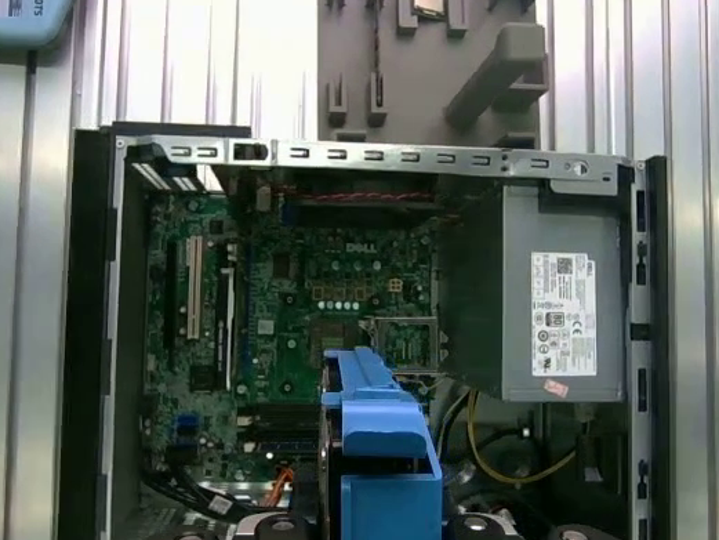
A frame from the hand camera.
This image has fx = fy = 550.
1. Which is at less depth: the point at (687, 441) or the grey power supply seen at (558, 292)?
the grey power supply seen at (558, 292)
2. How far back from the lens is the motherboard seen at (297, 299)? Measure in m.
0.471 m
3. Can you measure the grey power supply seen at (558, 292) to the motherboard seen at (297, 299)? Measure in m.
0.216 m
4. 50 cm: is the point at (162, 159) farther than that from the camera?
no
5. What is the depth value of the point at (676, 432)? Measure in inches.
20.7 in
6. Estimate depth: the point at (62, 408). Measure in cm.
29.3 cm
